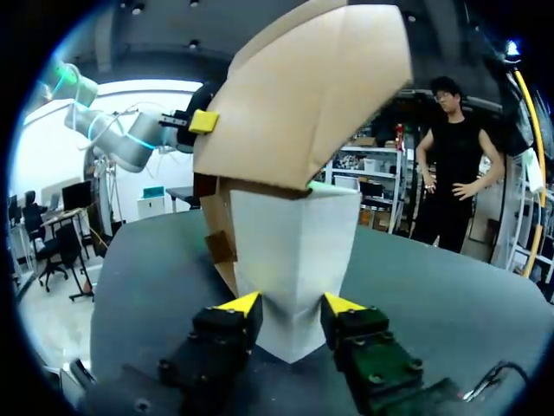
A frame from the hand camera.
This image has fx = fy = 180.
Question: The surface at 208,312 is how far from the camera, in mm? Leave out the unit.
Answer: 81

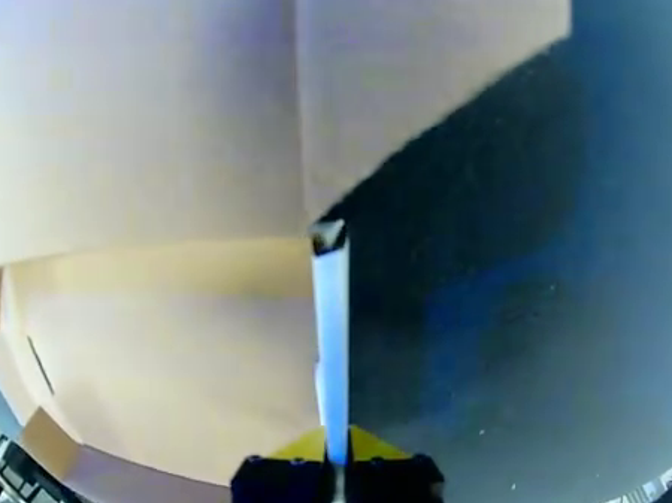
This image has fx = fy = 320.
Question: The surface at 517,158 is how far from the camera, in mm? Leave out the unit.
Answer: 81

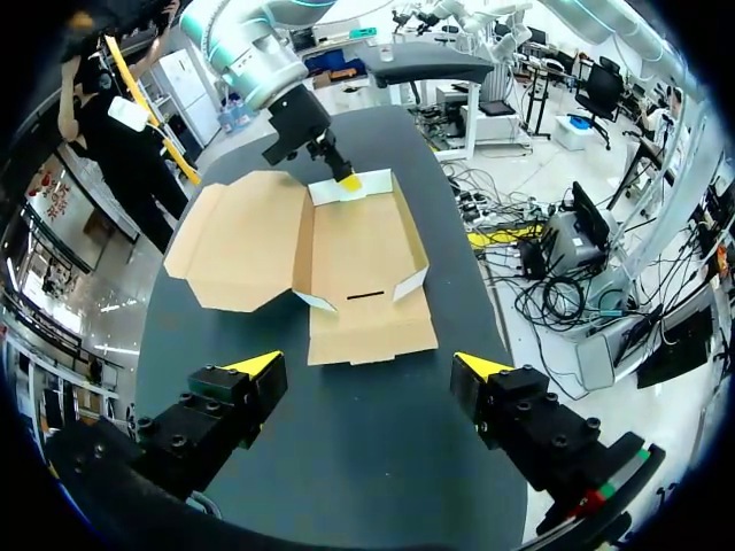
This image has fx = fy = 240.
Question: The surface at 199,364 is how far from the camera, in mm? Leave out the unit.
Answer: 301

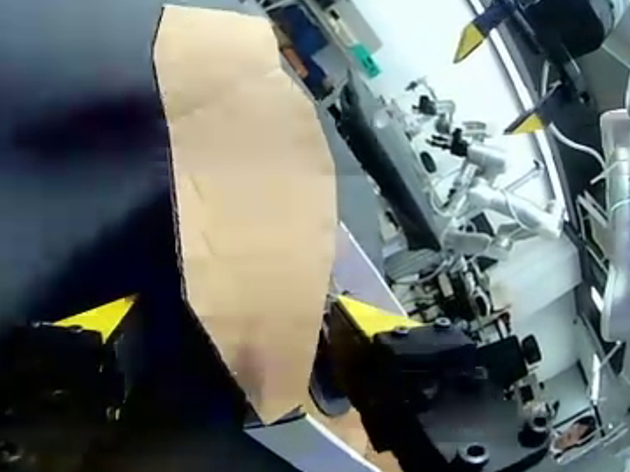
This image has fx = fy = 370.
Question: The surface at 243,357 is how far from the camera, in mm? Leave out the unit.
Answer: 109

